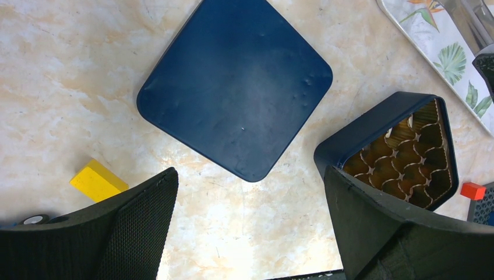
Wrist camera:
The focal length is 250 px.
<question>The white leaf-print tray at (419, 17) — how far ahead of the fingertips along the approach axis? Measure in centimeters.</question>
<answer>Around 28.1 centimeters to go.</answer>
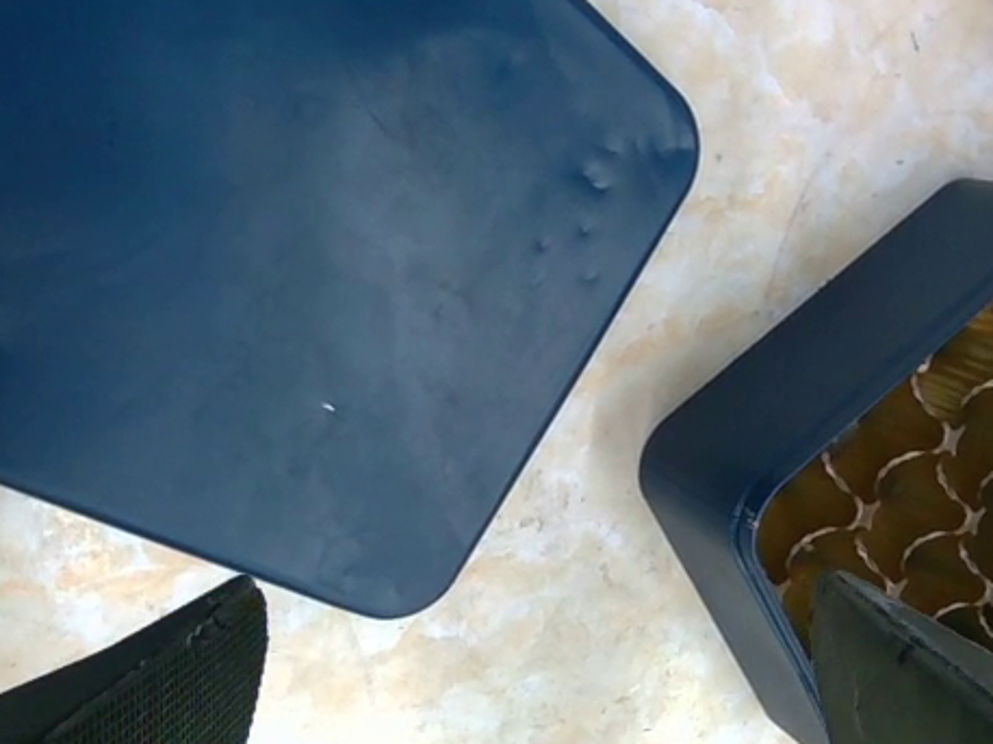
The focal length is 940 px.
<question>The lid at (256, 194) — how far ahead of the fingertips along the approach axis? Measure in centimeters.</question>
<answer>Around 12.3 centimeters to go.</answer>
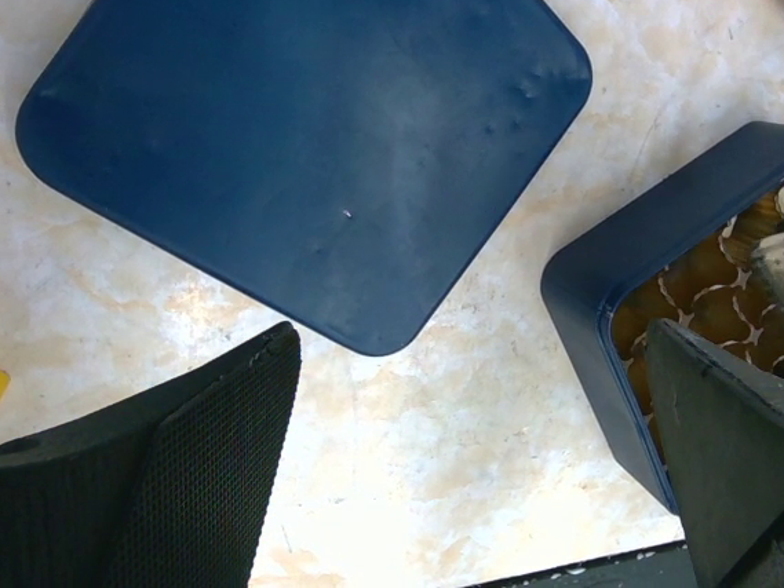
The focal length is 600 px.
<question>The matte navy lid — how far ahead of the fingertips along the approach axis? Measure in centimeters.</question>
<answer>Around 12.6 centimeters to go.</answer>
